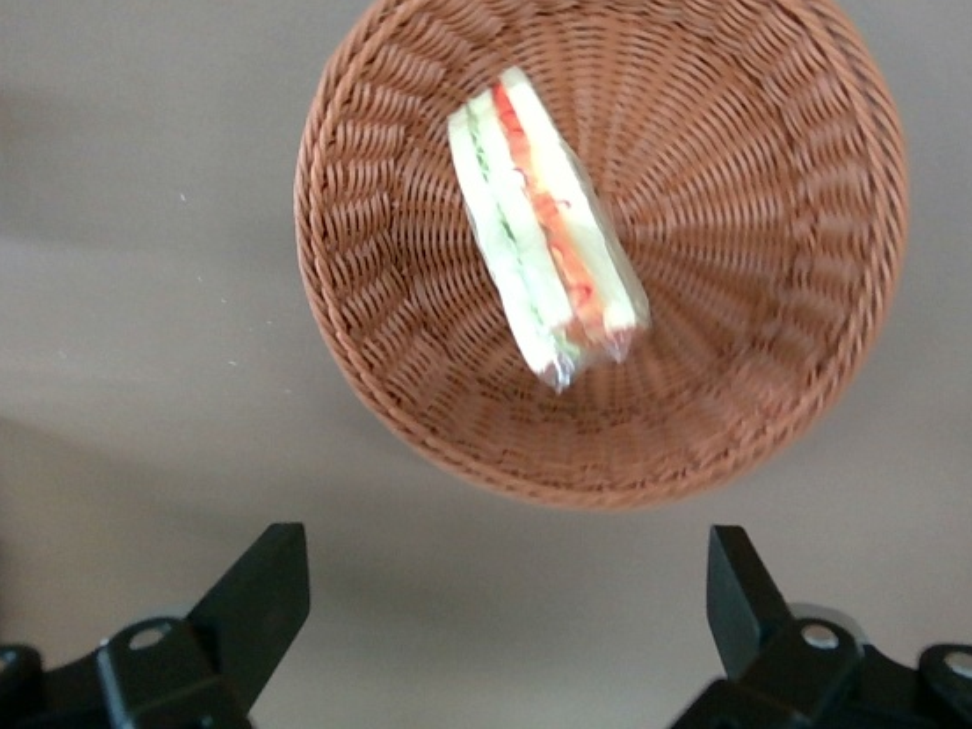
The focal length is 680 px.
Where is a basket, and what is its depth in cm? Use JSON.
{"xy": [768, 327], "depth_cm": 37.3}
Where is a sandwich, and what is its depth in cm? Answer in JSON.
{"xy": [544, 229], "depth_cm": 28.0}
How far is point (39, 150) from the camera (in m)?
0.375
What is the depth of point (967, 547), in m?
0.430
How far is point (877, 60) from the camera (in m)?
0.352
